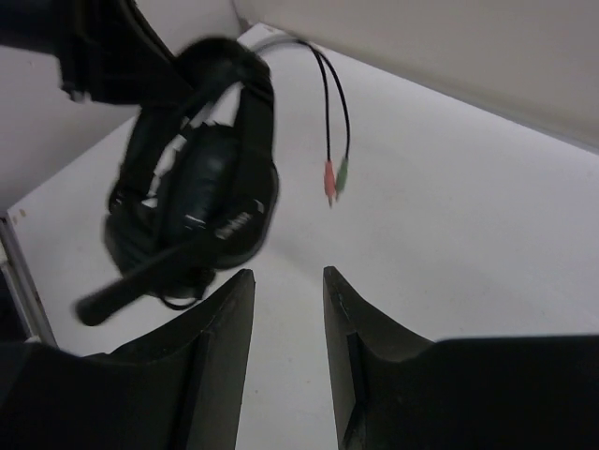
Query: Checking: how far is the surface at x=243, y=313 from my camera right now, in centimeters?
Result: about 12.0 centimeters
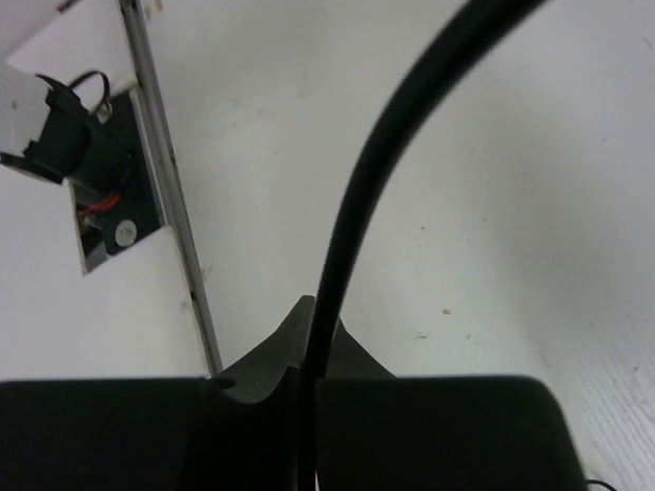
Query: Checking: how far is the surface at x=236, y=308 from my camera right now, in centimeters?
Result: about 39.3 centimeters
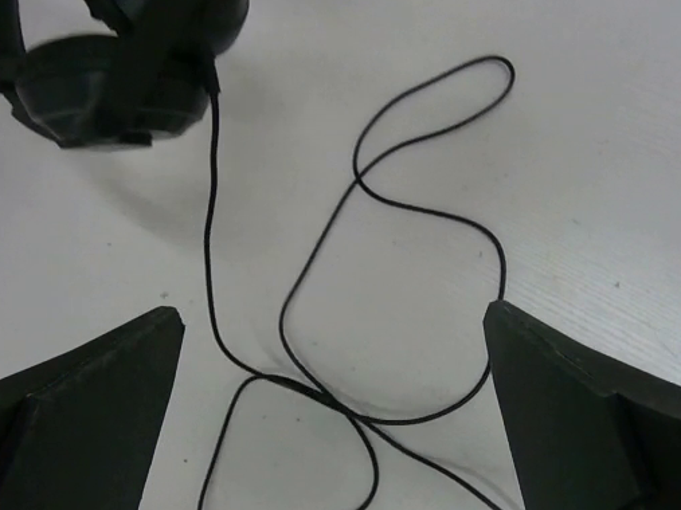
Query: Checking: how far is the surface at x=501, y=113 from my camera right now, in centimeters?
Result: about 37.6 centimeters
